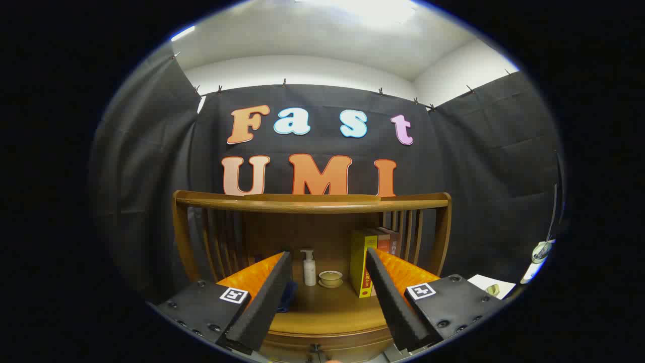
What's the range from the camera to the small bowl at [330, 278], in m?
Approximately 0.517 metres.

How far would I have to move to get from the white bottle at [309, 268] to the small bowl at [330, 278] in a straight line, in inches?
approx 3.7 inches

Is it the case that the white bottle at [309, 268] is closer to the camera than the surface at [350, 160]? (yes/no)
Yes

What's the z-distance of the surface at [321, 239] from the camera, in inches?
Its depth is about 23.7 inches.

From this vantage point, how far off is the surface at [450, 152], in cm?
107.8 centimetres.

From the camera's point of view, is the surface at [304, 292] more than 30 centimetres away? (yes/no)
Yes

